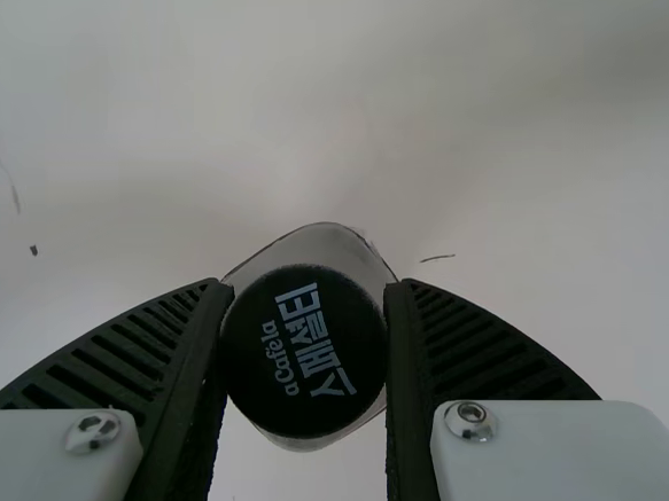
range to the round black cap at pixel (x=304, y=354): 10 cm
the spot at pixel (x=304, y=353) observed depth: 10 cm
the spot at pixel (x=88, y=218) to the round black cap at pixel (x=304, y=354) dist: 24 cm
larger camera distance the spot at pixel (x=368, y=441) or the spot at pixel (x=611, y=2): The spot at pixel (x=611, y=2)
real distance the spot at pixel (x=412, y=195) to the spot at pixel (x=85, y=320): 22 cm
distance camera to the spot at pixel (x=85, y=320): 28 cm
